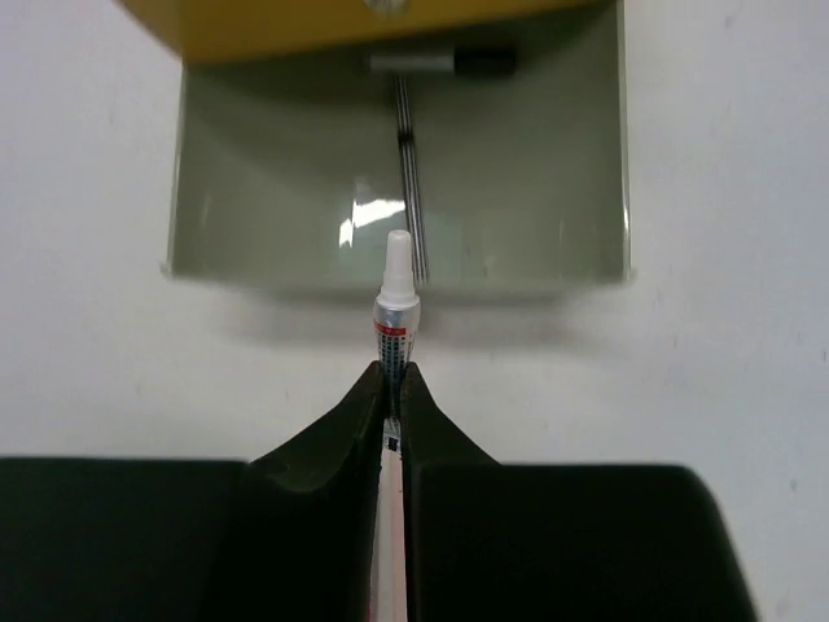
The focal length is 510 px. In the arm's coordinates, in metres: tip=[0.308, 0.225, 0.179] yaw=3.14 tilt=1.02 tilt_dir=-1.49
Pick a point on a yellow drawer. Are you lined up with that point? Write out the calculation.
Yellow drawer: pixel (209, 31)
Where the gripper would land if lowered vertically: (441, 379)
Error right in the image ≈ -0.093 m
Error up in the image ≈ 0.150 m
Image right, in the arm's axes = (cos(yaw), sin(yaw)) = (cos(3.14), sin(3.14)) = (-1.000, 0.002)
Image up, in the arm's axes = (-sin(yaw), cos(yaw)) = (-0.002, -1.000)
Move = error right × image right + error up × image up = -0.093 × (-1.000, 0.002) + 0.150 × (-0.002, -1.000) = (0.093, -0.150) m
Goal = tip + move = (0.308, 0.225) + (0.093, -0.150) = (0.401, 0.075) m
Distance to move = √(0.093² + (-0.150)²) = 0.176 m
Lined up (within 0.02 m)? 0.176 ≥ 0.02, so no
